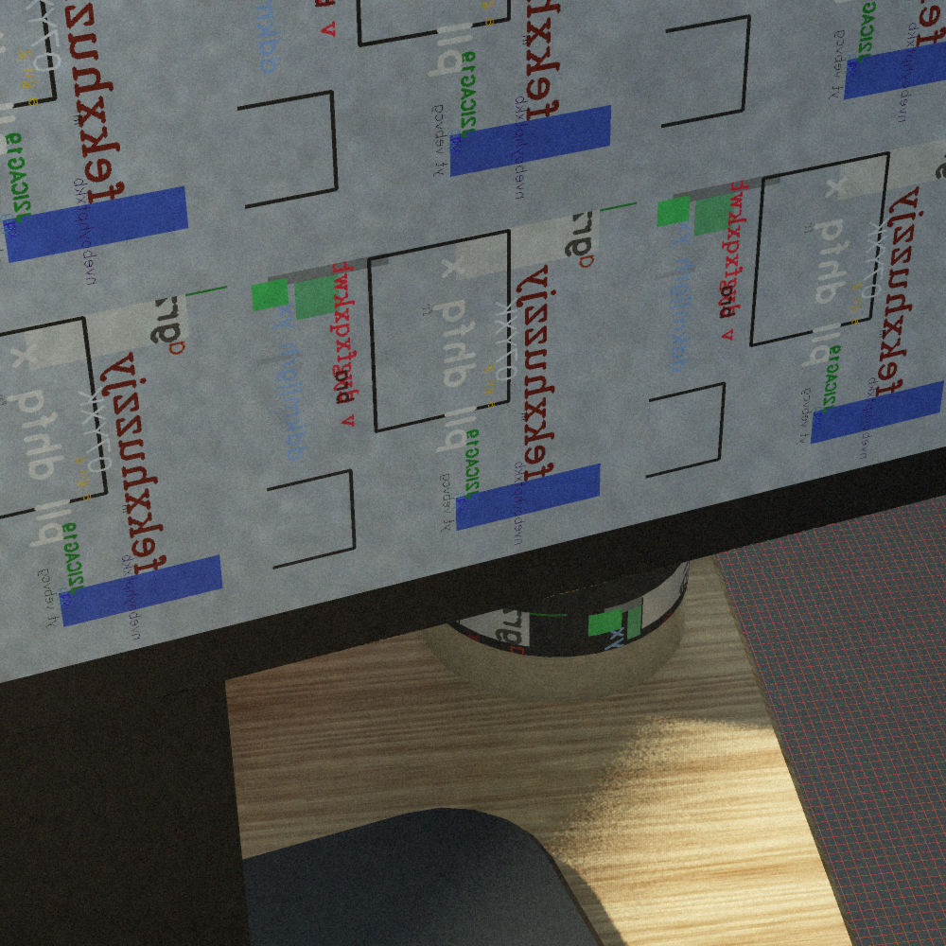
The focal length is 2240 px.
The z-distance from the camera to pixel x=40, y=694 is 34 cm.
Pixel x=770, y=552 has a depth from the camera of 193 cm.
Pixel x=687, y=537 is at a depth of 37 cm.
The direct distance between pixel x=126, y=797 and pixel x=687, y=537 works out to 10 cm.
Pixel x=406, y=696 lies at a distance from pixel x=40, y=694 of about 22 cm.
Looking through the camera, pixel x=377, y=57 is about 30 cm away.
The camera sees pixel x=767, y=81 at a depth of 33 cm.
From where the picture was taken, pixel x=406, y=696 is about 56 cm away.
